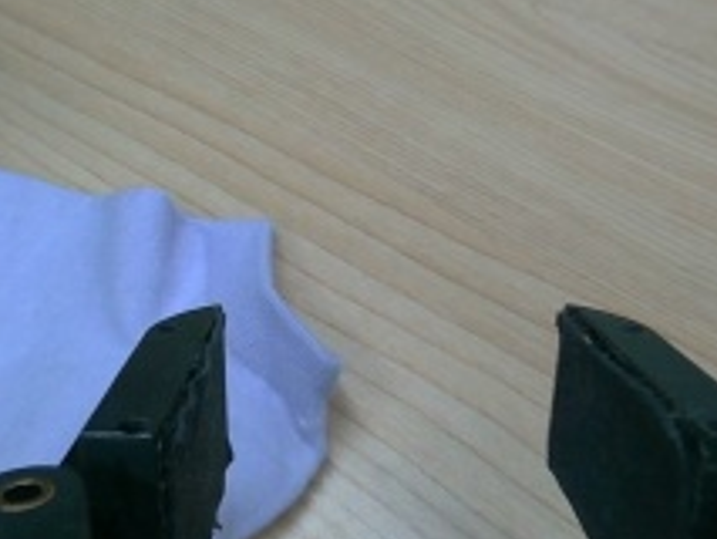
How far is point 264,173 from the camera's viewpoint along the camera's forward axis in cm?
21.0

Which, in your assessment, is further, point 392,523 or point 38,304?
point 38,304

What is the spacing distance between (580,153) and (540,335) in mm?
63

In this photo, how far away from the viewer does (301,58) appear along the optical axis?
0.797 ft

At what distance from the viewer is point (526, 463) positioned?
149 millimetres

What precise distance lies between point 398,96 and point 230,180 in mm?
59

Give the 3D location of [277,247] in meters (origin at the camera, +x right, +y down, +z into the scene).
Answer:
(-0.021, -0.006, 0.191)

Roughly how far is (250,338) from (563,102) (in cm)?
12.0

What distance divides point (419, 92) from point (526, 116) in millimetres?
33

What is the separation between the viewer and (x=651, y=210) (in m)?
0.191

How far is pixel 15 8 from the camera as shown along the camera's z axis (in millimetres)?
277

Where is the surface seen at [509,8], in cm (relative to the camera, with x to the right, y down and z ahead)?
(5.0, -8.7, 25.2)

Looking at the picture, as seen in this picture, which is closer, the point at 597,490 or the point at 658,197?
the point at 597,490

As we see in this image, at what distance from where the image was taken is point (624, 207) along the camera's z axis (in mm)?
192

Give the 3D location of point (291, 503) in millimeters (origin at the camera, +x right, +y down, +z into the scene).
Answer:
(-14, 48, 147)

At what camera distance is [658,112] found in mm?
214

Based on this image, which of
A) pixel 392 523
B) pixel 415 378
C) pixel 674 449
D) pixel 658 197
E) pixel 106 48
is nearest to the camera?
pixel 674 449

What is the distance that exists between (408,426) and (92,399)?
69mm

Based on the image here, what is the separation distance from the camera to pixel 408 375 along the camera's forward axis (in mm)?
164

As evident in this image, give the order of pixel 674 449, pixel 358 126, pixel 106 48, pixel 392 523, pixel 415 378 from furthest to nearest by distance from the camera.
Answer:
pixel 106 48 → pixel 358 126 → pixel 415 378 → pixel 392 523 → pixel 674 449

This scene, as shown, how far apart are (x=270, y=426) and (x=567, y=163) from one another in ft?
0.362

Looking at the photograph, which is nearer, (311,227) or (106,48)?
(311,227)

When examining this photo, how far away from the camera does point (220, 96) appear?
233 millimetres
